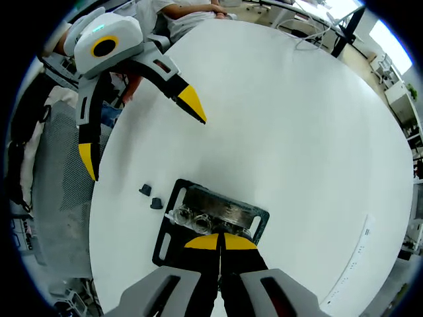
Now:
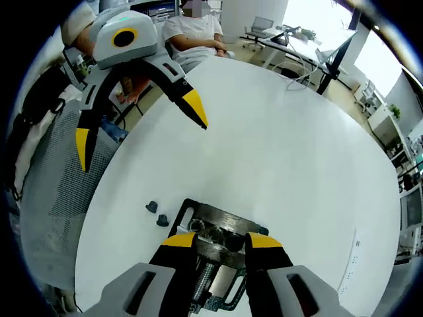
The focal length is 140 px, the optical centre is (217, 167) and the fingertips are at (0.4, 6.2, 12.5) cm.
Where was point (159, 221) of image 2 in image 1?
[153, 205]
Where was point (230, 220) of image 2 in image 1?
[223, 208]
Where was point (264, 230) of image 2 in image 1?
[265, 214]
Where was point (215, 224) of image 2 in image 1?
[204, 212]
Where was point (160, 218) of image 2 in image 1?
[154, 201]
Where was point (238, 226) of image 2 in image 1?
[230, 214]
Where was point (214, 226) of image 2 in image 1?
[203, 214]
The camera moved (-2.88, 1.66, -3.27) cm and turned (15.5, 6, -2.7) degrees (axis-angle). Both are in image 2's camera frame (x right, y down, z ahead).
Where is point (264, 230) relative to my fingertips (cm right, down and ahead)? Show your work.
Match in image 1: (265, 214)
Lens distortion: too large to triangulate
Depth ≈ 18.9 cm
Right of the camera ≈ 7.2 cm
Down from the camera ≈ 9.7 cm
From the fingertips = (right, down, depth) - fingertips = (7.2, 9.7, 18.9) - (0.4, 6.2, 12.5) = (6.8, 3.5, 6.4) cm
Between the fingers? no
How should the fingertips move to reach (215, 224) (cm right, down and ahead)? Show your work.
Match in image 1: (204, 212)
Lens distortion: small
With the camera's turn undone = (204, 212) rotated by (-15.5, -6, 2.7) degrees = (183, 259)
Disparity in y = 259 - 224 = 35 px
Pixels from centre = 259 - 167 = 92 px
Depth = (focal length · move down - pixels from centre · move ahead) / disparity = (140 · 1.66 - 92 · (-3.27)) / 35 = (232.4 - (-300.84)) / 35 = 533.24 / 35 = 15.2 cm
Right of the camera ≈ -0.3 cm
Down from the camera ≈ 6.7 cm
From the fingertips = (right, down, depth) - fingertips = (-0.3, 6.7, 15.2) - (0.4, 6.2, 12.5) = (-0.7, 0.5, 2.7) cm
Between the fingers? no
